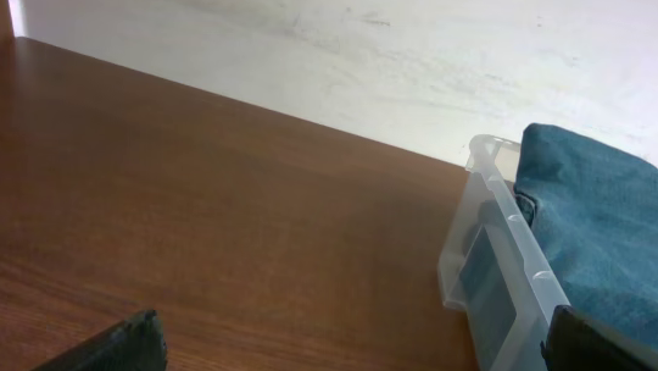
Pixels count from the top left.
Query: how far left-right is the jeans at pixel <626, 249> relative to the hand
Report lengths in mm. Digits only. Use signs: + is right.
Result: +189
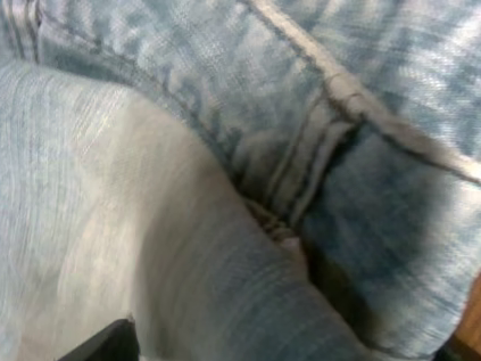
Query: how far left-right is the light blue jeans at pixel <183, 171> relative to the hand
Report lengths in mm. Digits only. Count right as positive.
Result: -19
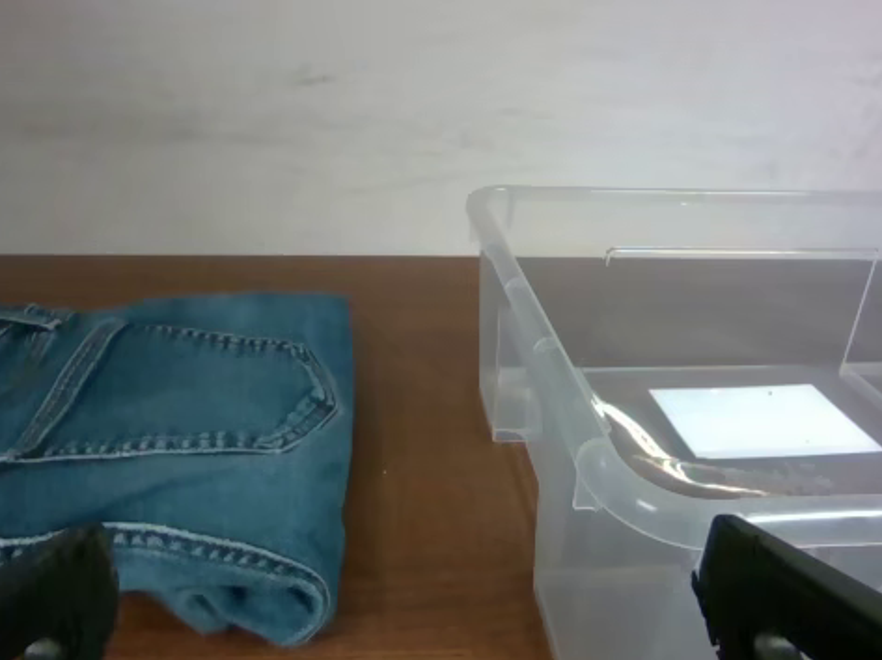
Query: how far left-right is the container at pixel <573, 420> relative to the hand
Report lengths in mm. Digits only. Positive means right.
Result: +49
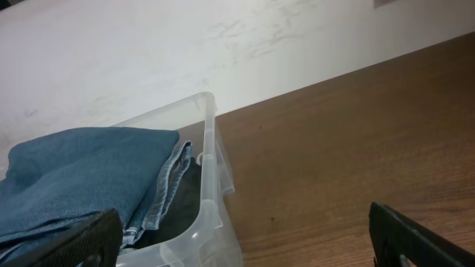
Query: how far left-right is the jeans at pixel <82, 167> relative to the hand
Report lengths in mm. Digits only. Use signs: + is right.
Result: -185
